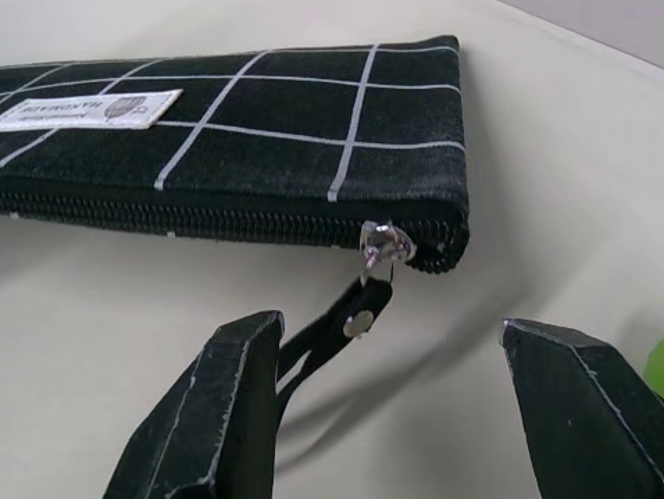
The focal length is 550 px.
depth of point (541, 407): 0.085 m.
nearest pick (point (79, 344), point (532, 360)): Point (532, 360).
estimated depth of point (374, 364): 0.145 m.
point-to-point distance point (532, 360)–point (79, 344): 0.128 m.
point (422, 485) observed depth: 0.123 m.
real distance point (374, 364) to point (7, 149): 0.116 m.
